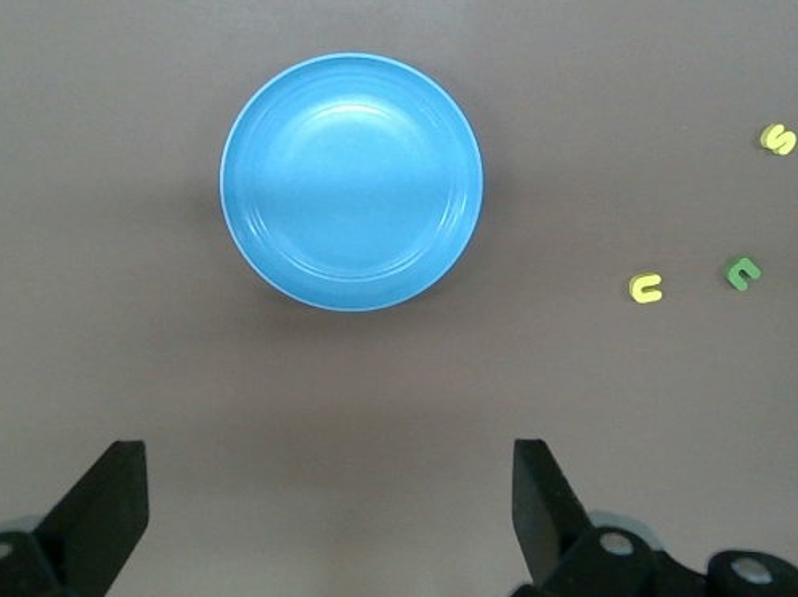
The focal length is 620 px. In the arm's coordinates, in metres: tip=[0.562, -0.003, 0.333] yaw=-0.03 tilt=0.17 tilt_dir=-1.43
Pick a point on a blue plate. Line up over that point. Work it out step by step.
Blue plate: at (354, 175)
Where the gripper would land: (344, 190)
Gap right in the picture ≈ 0.007 m
Gap up in the picture ≈ 0.011 m
Picture right, in the arm's axes = (cos(yaw), sin(yaw)) = (cos(-0.03), sin(-0.03)) = (1.000, -0.030)
Picture up, in the arm's axes = (-sin(yaw), cos(yaw)) = (0.030, 1.000)
Move = gap right · picture right + gap up · picture up = 0.007 · (1.000, -0.030) + 0.011 · (0.030, 1.000) = (0.007, 0.011) m
Goal = tip + move = (0.562, -0.003) + (0.007, 0.011) = (0.569, 0.008) m
Length of the move = √(0.007² + 0.011²) = 0.013 m
Lined up to begin with (within 0.02 m)? 0.013 < 0.02, so yes
